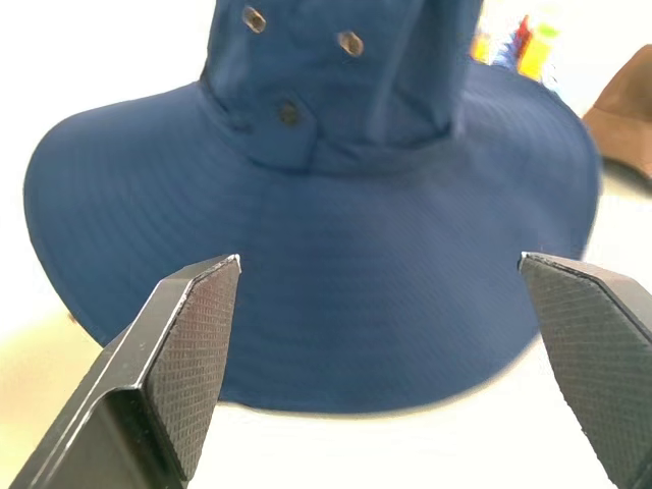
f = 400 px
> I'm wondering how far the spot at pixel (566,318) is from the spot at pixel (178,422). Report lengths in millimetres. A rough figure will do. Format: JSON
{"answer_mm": 79}
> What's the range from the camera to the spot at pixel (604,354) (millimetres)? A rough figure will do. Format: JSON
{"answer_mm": 72}
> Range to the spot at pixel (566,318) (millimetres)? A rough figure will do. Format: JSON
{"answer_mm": 85}
